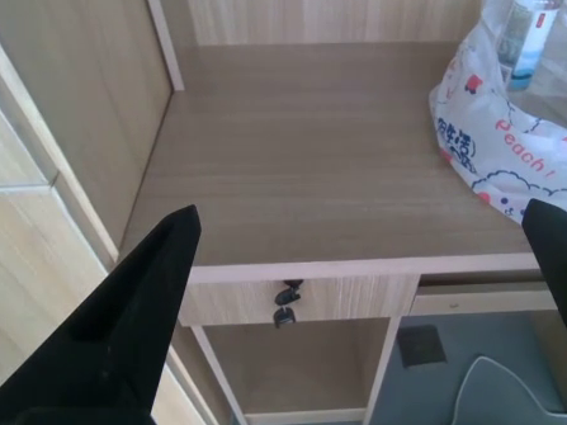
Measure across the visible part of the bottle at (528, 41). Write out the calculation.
True size ≈ 5.1 cm
Edges: (504, 31), (543, 47)
Size in the image = sqrt((543 - 504)^2 + (47 - 31)^2) = 42 px
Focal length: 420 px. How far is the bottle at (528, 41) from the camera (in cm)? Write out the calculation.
Depth = focal length * true size / size in the image = 420 * 5.1 / 42 = 51.0 cm
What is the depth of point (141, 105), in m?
0.501
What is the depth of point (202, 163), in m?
0.515
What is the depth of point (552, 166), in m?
0.400
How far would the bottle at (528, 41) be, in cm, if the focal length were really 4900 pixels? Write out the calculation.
Depth = focal length * true size / size in the image = 4900 * 5.1 / 42 = 595.0 cm
